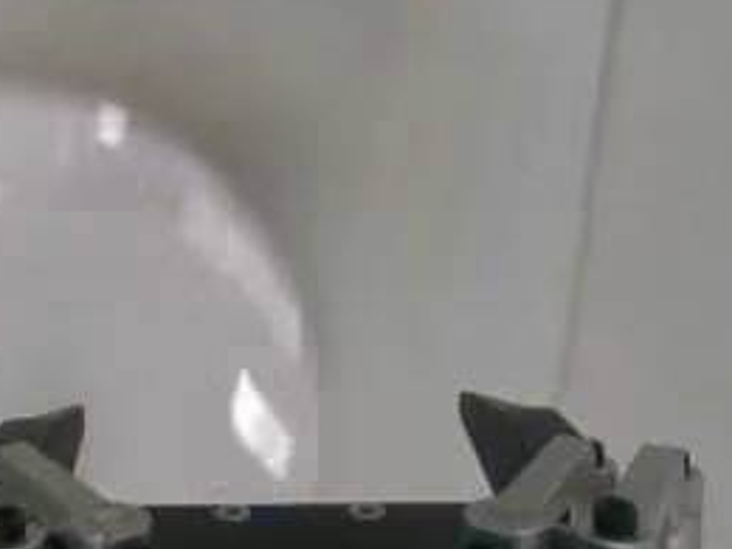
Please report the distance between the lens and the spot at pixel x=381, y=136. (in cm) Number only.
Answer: 50
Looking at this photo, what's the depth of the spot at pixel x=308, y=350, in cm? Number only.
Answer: 48
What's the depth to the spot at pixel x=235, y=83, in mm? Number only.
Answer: 456
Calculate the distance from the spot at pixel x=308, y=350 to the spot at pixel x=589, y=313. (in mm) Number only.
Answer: 185
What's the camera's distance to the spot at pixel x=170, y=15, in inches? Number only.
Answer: 17
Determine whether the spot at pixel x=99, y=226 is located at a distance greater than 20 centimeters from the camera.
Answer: Yes.
